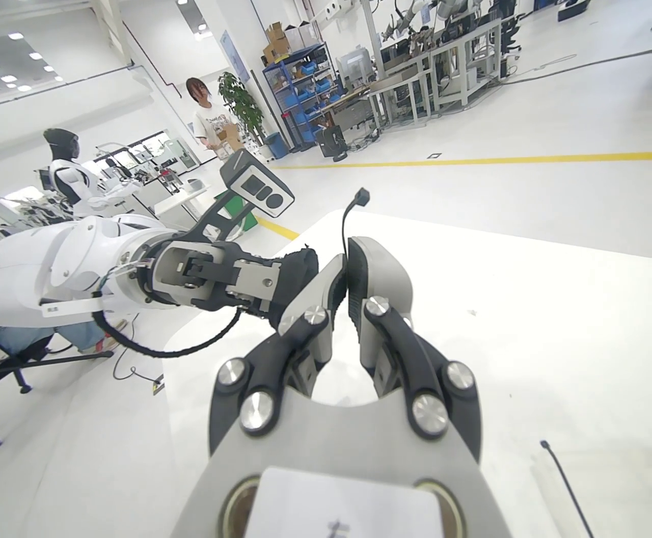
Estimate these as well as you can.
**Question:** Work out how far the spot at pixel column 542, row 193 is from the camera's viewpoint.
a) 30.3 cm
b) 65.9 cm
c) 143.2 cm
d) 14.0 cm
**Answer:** c)

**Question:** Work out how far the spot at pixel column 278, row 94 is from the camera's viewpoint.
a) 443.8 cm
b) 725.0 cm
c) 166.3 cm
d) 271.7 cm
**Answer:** a)

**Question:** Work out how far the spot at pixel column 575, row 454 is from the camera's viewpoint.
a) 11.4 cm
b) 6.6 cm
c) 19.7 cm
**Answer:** c)

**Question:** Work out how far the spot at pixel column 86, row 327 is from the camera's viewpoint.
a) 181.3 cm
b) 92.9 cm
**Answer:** a)

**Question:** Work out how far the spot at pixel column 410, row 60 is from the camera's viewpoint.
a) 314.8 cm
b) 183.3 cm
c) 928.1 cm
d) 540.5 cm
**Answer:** a)

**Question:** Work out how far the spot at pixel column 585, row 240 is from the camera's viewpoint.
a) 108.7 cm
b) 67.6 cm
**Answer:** a)

